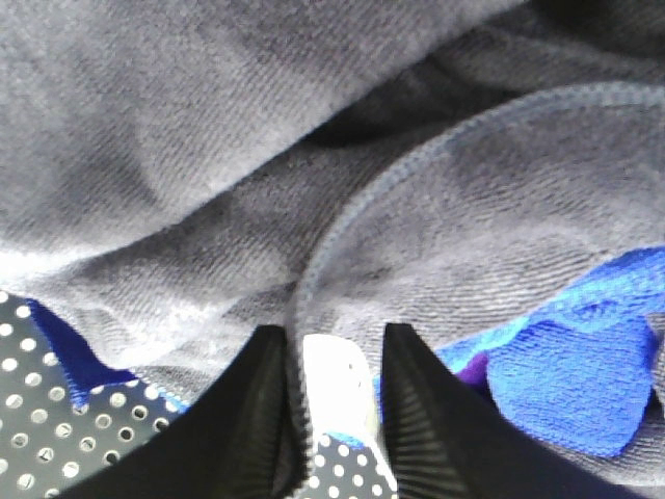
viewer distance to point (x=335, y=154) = 12.1 cm.
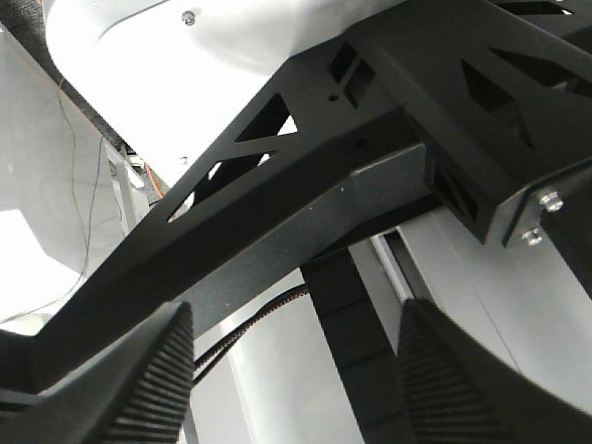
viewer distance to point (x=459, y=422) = 8.7 cm.
